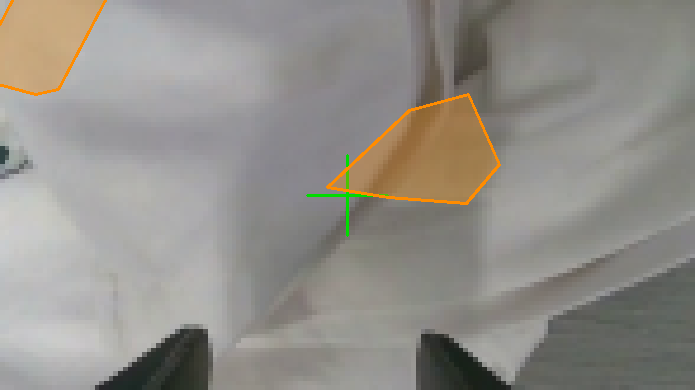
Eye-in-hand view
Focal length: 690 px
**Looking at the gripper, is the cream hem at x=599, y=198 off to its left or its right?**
right

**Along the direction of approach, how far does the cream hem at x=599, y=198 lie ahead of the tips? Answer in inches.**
2.1

